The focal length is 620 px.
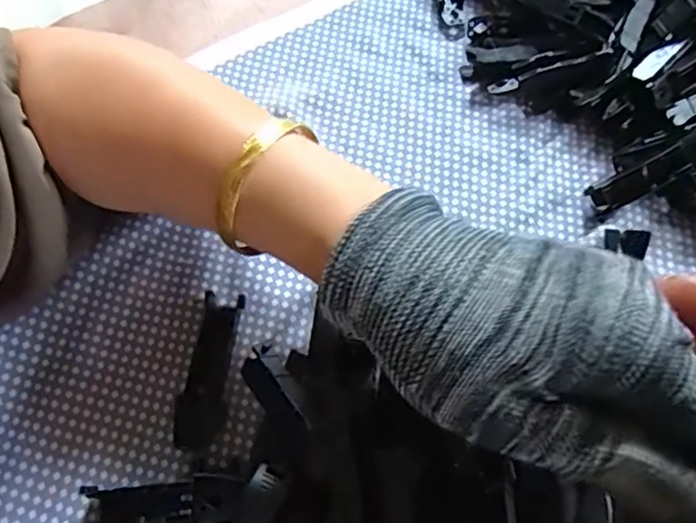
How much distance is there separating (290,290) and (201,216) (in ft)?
0.214

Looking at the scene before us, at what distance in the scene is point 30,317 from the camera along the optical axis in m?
0.282

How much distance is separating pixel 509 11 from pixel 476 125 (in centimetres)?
7.3

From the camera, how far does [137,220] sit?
0.302m

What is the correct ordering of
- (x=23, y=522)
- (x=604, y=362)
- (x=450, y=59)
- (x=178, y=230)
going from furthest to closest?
1. (x=450, y=59)
2. (x=178, y=230)
3. (x=23, y=522)
4. (x=604, y=362)

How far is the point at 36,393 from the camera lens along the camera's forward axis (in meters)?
0.273

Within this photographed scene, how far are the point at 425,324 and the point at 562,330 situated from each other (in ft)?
0.112

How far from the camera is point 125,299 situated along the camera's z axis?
293mm

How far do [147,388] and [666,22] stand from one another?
0.318m

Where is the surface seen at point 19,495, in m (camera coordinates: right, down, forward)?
(-0.135, 0.096, 0.256)

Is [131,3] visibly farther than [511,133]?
Yes

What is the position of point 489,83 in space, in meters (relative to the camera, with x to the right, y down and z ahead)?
(0.078, -0.098, 0.340)

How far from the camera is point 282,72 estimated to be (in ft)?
1.150

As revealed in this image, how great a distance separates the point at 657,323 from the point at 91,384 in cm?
23.1

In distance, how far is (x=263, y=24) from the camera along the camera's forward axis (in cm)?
36.7

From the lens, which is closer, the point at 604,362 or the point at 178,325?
the point at 604,362

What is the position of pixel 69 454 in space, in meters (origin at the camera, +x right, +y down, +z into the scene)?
(-0.118, 0.081, 0.263)

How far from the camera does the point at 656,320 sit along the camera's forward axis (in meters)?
0.152

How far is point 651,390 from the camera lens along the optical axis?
14.9 centimetres

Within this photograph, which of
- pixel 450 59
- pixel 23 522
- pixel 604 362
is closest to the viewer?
pixel 604 362

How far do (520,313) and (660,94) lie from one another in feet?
0.706

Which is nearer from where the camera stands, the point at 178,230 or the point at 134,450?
the point at 134,450

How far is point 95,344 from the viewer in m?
0.283
